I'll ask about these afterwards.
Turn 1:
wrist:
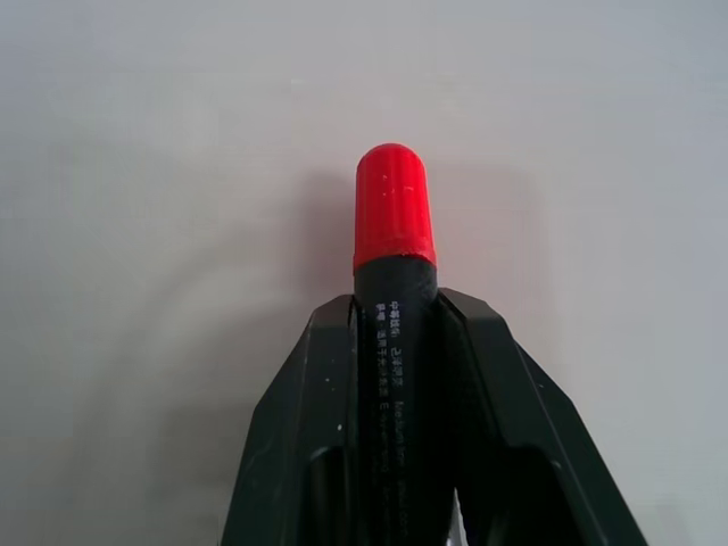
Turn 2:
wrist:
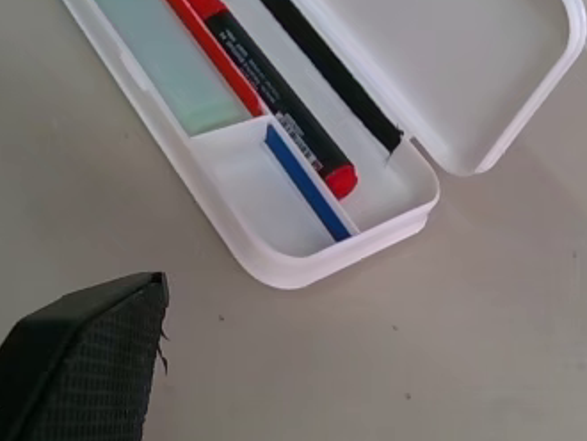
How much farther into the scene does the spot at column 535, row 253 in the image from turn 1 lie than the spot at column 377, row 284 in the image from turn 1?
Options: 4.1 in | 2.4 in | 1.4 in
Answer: 1.4 in
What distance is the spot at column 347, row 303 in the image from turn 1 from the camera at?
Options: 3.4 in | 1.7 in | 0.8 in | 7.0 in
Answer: 3.4 in
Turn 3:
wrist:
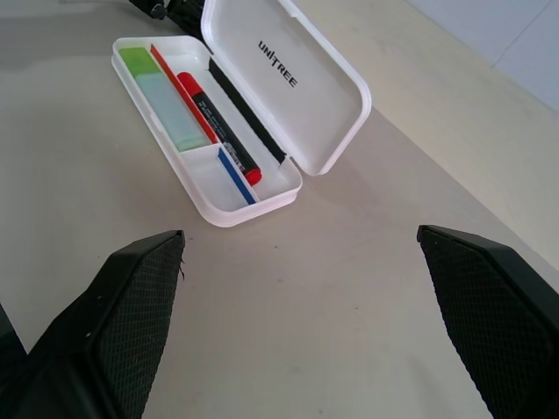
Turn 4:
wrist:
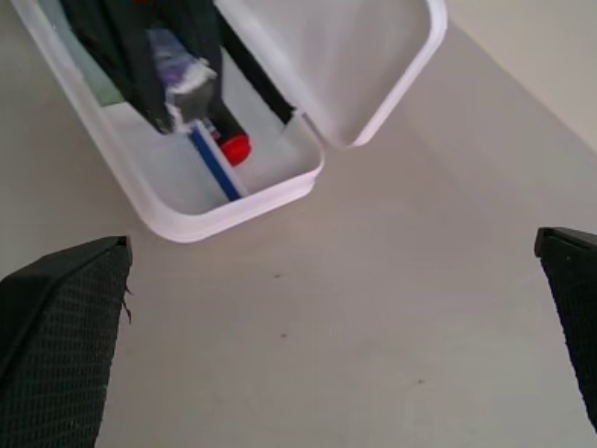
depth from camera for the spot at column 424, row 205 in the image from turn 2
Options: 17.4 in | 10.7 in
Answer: 10.7 in
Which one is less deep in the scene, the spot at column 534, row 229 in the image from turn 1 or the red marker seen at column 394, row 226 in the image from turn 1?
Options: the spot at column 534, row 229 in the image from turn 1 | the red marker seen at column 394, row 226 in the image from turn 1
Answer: the red marker seen at column 394, row 226 in the image from turn 1
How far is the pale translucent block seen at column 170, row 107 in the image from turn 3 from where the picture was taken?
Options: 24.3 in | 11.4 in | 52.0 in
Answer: 11.4 in
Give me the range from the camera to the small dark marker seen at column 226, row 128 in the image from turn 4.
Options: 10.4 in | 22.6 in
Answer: 10.4 in
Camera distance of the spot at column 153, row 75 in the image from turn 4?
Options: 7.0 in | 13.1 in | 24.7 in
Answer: 7.0 in
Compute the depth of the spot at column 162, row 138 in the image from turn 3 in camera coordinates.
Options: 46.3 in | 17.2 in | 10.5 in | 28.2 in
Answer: 10.5 in
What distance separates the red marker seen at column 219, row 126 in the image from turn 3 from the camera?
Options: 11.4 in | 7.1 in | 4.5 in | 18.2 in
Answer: 11.4 in
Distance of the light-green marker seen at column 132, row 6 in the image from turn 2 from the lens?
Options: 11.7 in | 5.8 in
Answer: 11.7 in
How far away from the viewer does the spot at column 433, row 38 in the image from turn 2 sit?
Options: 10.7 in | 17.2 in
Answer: 10.7 in
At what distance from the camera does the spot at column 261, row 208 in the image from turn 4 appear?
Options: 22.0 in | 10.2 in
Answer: 10.2 in
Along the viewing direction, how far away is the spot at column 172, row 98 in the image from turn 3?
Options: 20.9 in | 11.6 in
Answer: 11.6 in
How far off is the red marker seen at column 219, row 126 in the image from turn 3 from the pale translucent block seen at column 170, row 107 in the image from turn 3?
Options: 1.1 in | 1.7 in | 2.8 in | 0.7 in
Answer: 1.7 in
